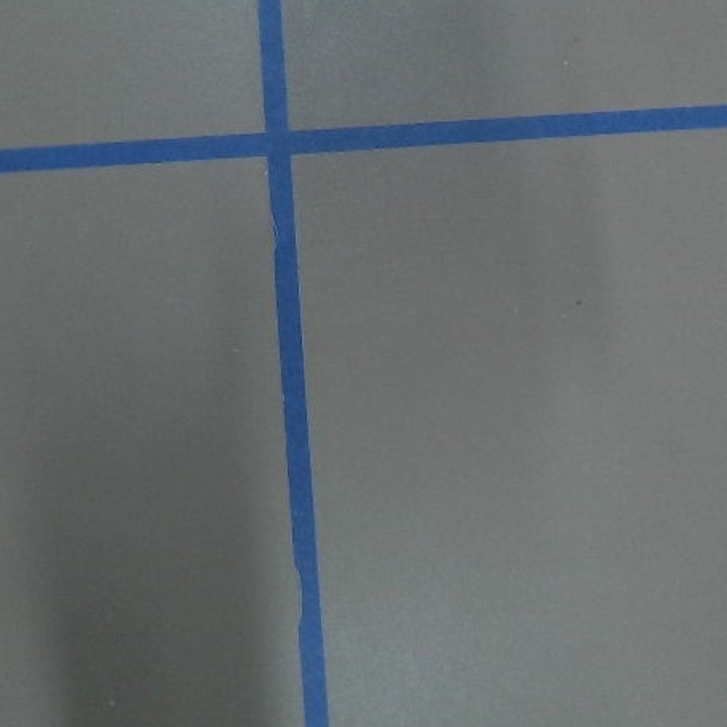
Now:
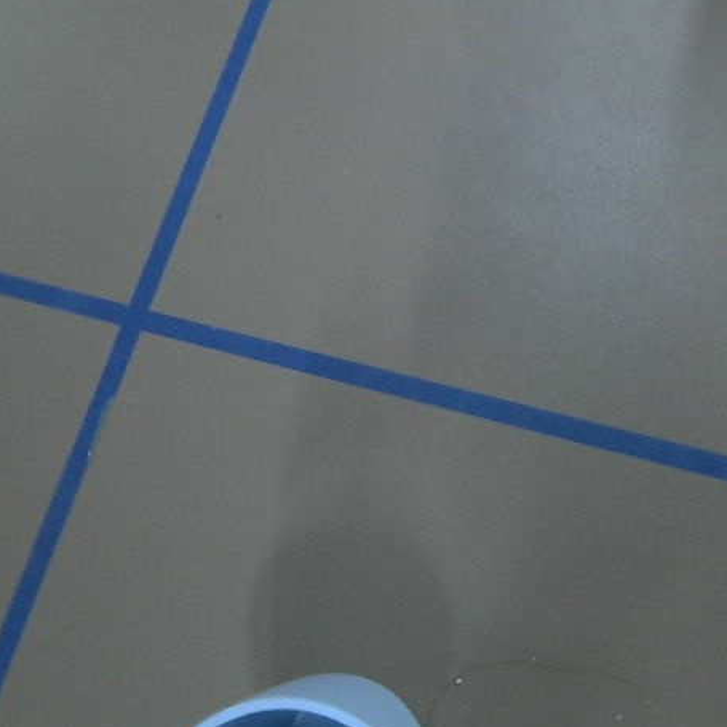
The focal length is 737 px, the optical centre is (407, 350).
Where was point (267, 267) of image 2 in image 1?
out of view
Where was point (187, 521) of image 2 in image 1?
out of view
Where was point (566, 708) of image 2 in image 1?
out of view
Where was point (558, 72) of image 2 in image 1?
out of view
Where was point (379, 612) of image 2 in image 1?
out of view
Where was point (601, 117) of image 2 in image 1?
out of view
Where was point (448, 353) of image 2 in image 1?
out of view
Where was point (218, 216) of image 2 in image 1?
out of view
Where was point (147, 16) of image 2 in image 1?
out of view
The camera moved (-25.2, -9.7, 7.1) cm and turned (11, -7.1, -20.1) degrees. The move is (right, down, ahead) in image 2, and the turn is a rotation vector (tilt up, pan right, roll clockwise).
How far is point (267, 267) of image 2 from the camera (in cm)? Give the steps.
Match in image 1: out of view, so can't triangulate
Depth ≈ 29.5 cm
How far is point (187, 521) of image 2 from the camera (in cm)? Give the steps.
Match in image 1: out of view, so can't triangulate
Depth ≈ 27.7 cm
